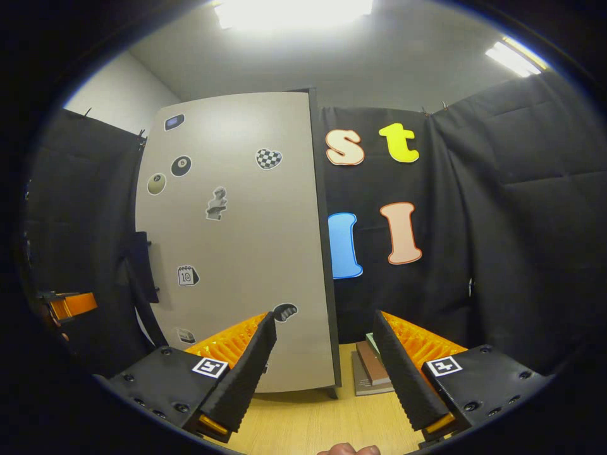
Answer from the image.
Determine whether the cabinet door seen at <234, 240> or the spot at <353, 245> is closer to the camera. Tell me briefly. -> The cabinet door seen at <234, 240>, by the look of it.
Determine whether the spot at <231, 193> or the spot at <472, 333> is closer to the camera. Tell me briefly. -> The spot at <231, 193>, by the look of it.
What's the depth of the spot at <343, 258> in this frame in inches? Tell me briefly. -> Around 31.4 inches.
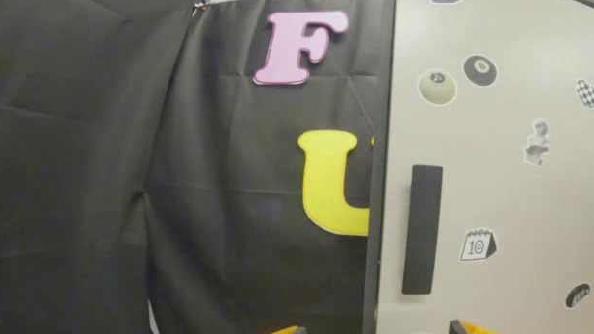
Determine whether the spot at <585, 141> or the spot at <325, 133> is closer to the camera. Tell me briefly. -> The spot at <585, 141>, by the look of it.
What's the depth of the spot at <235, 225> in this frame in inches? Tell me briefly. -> Around 35.8 inches.
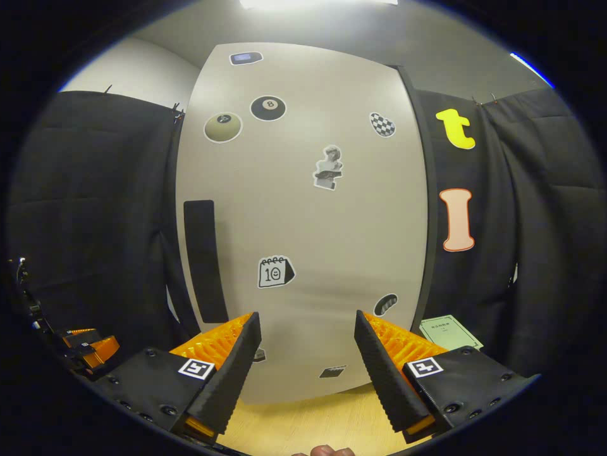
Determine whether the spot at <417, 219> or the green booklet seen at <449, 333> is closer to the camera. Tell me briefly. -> The spot at <417, 219>, by the look of it.
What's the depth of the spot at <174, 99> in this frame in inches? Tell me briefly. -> Around 35.9 inches.
